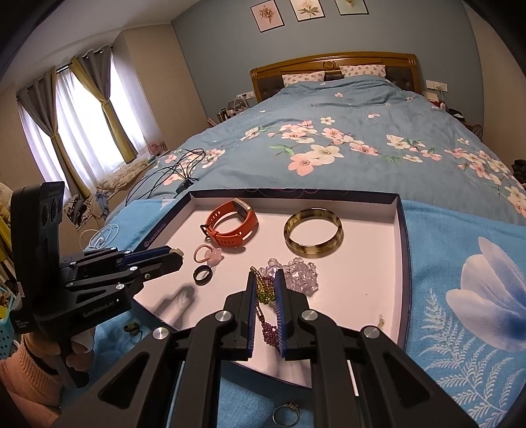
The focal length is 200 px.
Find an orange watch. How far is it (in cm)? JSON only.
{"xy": [232, 238], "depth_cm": 21.9}
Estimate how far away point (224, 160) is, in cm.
59.0
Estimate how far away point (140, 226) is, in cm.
33.6
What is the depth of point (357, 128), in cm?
65.8
